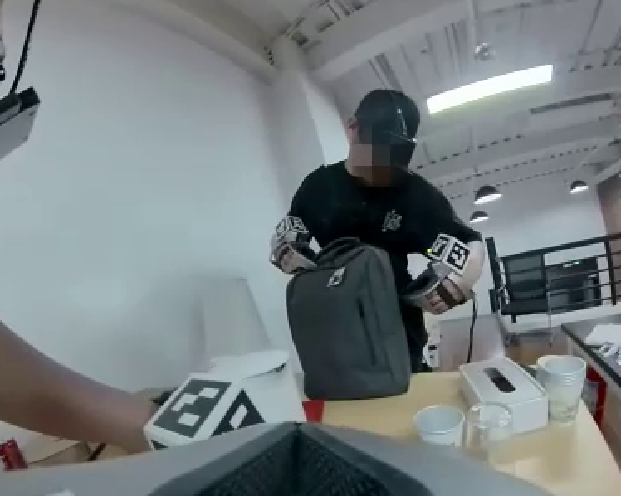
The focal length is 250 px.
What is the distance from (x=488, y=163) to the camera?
176.51 inches

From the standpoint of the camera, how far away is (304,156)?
1.551 m

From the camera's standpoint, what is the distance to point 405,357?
55.9 centimetres

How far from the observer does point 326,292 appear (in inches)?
24.61

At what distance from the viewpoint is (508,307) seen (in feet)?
7.839

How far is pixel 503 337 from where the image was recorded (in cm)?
265.4

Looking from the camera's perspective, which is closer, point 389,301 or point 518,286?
point 389,301

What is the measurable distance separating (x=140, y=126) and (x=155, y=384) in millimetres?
934

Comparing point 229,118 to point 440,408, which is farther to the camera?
point 229,118

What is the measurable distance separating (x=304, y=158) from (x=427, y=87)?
223.3 centimetres

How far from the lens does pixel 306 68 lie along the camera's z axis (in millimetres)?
1825

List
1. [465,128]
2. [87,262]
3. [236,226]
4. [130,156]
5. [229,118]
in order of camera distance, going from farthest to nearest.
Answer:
1. [465,128]
2. [229,118]
3. [236,226]
4. [130,156]
5. [87,262]

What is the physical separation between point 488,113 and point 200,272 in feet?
13.804

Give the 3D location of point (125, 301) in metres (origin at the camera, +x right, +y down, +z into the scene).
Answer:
(-0.547, 0.135, 0.625)

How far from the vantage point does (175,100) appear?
3.365ft

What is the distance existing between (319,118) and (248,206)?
34.70 inches

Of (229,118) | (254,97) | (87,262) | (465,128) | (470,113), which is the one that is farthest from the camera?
(465,128)

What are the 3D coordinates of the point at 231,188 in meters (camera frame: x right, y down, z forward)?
(-0.363, -0.287, 1.158)

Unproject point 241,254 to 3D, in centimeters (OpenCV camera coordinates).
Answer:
(-30.0, 2.4, 108.2)

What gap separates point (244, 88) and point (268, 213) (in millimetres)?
897

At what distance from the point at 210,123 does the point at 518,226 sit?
5.911 m

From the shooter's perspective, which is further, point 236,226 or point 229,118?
point 229,118

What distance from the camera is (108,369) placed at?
513 millimetres
